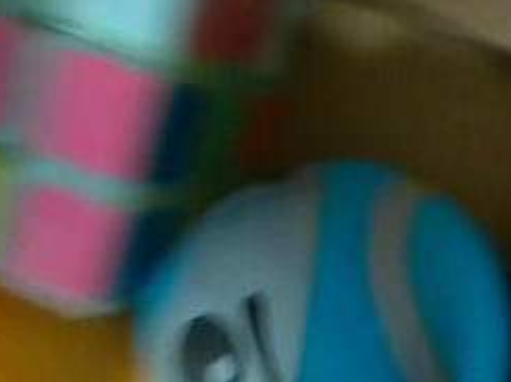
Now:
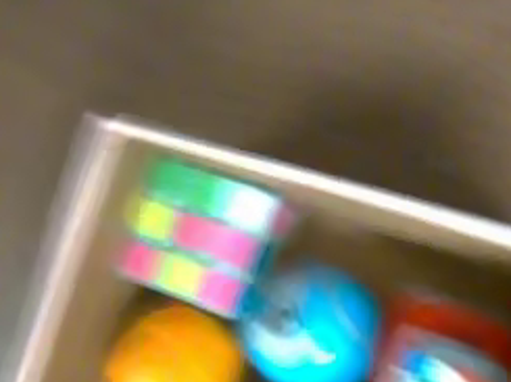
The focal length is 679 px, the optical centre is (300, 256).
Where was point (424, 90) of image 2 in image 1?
out of view
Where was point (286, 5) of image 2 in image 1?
out of view
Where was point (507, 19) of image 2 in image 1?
out of view
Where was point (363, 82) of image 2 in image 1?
out of view
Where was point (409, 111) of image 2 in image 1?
out of view
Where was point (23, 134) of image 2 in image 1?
out of view
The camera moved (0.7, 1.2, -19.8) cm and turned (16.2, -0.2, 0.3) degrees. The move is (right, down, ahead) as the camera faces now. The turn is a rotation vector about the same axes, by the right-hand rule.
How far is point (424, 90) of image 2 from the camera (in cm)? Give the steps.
Match in image 1: out of view, so can't triangulate
Depth ≈ 34.0 cm
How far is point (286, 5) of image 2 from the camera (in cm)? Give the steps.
Match in image 1: out of view, so can't triangulate
Depth ≈ 36.0 cm
